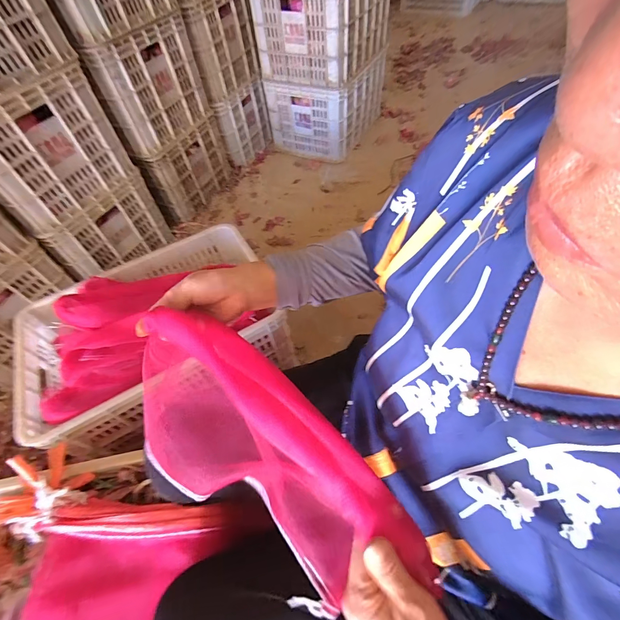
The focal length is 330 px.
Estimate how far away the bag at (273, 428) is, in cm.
33.3
